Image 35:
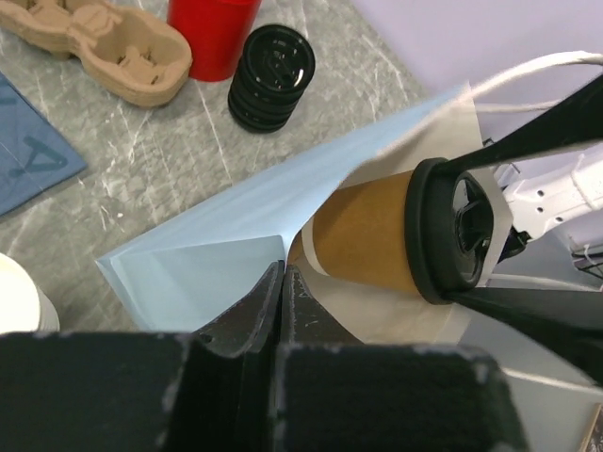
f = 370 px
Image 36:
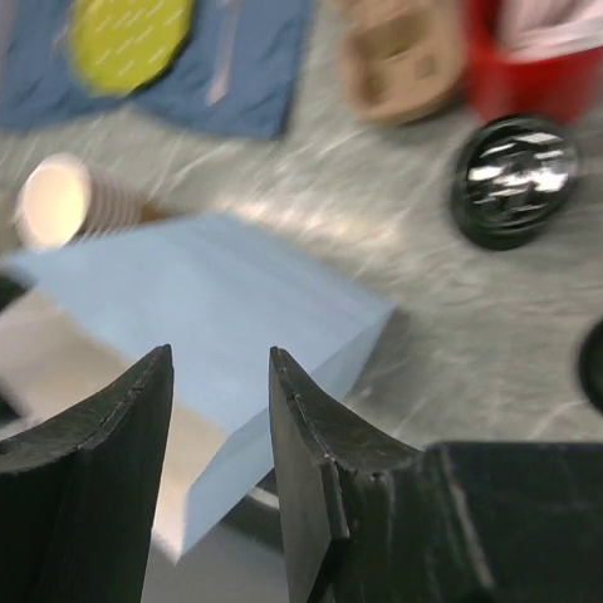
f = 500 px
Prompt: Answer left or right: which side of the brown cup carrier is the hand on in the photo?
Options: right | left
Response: left

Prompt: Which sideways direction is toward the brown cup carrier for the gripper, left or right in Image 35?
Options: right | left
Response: left

